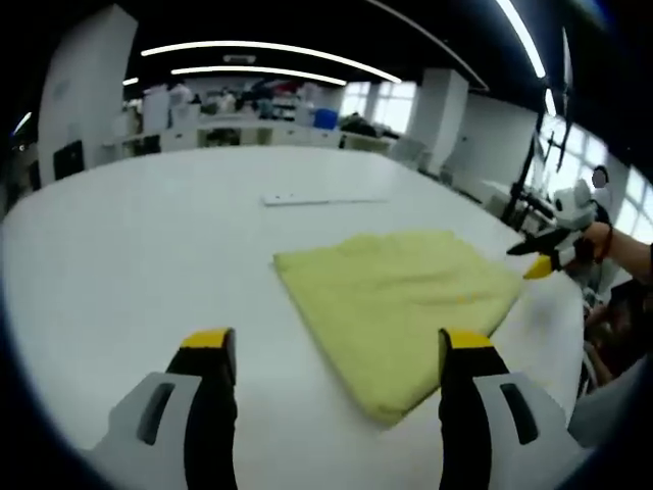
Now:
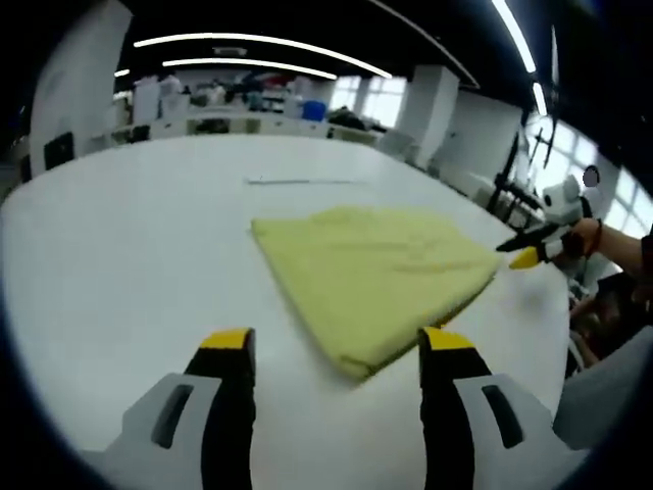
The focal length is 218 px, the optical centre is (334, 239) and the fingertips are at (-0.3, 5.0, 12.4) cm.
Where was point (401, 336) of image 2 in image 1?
[430, 378]
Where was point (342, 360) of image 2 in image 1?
[378, 411]
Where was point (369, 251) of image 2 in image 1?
[395, 286]
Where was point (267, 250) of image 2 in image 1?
[292, 287]
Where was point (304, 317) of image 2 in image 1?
[336, 364]
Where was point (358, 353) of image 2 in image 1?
[392, 402]
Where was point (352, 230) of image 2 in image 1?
[376, 261]
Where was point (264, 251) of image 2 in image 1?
[289, 288]
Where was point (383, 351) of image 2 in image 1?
[413, 396]
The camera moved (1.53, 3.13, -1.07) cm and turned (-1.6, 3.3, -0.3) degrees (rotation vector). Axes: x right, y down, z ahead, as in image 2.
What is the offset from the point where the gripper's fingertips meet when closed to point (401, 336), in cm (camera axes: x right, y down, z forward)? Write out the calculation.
In image 1: (430, 378)
Lens distortion: too large to triangulate
Estimated depth ≈ 16.0 cm
Right of the camera ≈ 5.5 cm
Down from the camera ≈ 8.0 cm
From the fingertips = (right, down, depth) - fingertips = (5.5, 8.0, 16.0) - (-0.3, 5.0, 12.4) = (5.8, 3.0, 3.6) cm
Would closing now pinch that exact spot? no
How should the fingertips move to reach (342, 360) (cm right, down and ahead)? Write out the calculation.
In image 1: (378, 411)
Lens distortion: too large to triangulate
Estimated depth ≈ 13.0 cm
Right of the camera ≈ 0.5 cm
Down from the camera ≈ 8.2 cm
From the fingertips = (right, down, depth) - fingertips = (0.5, 8.2, 13.0) - (-0.3, 5.0, 12.4) = (0.8, 3.2, 0.6) cm
Would closing now pinch that exact spot? no
